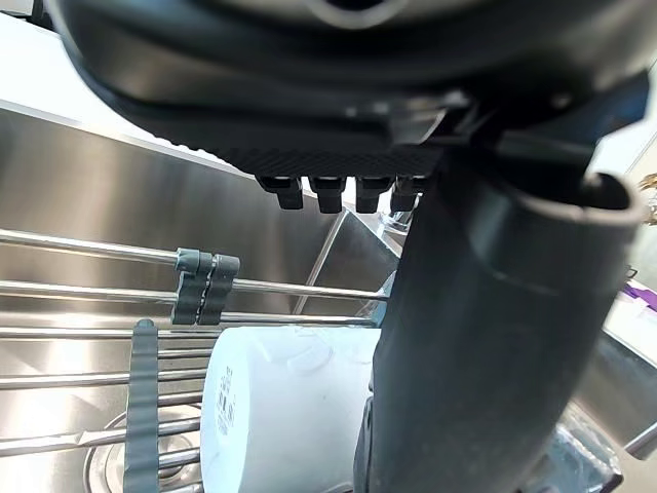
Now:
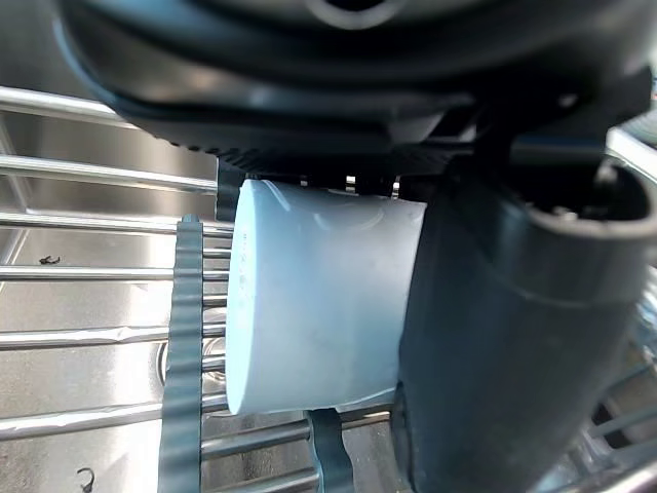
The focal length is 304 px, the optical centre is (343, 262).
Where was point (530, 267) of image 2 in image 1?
on the gripper
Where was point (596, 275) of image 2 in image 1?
on the gripper
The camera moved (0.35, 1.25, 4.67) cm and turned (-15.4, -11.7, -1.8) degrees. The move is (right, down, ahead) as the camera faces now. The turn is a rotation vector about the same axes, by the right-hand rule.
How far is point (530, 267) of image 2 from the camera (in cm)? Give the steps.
In image 1: it moves with the camera, so can't triangulate
Depth ≈ 4.2 cm
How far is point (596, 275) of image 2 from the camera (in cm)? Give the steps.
In image 1: it moves with the camera, so can't triangulate
Depth ≈ 4.0 cm
